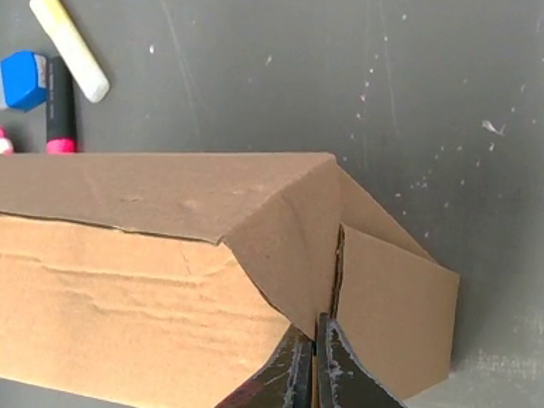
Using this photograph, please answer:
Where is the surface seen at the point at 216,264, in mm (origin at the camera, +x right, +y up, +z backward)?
(-16, -19, -170)

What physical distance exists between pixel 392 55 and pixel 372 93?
25mm

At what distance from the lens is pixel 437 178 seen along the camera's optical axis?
31.7cm

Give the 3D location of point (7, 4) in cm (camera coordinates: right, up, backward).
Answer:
(-24.6, 18.6, -56.4)

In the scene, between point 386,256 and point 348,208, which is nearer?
point 348,208

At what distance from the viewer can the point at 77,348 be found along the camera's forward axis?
193 mm

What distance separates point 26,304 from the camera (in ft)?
0.685

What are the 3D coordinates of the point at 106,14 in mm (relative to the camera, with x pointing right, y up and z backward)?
(-134, 154, -485)

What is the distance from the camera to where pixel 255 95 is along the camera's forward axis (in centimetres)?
39.5

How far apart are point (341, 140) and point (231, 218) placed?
0.229 metres

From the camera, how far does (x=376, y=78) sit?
343 millimetres

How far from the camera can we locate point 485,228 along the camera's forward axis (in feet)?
0.983

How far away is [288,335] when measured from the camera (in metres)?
0.128

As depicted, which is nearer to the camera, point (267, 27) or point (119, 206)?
point (119, 206)

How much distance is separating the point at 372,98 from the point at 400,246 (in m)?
0.148

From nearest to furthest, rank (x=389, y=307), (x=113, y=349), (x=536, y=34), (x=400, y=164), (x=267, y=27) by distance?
(x=113, y=349) → (x=389, y=307) → (x=536, y=34) → (x=400, y=164) → (x=267, y=27)

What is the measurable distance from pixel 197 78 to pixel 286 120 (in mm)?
87

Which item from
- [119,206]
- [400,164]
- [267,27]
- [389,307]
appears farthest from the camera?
[267,27]

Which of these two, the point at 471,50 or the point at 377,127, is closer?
the point at 471,50

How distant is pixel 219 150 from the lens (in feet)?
1.345

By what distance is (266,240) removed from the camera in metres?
0.138

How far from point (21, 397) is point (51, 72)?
0.988 ft

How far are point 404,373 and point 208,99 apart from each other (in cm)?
25.9
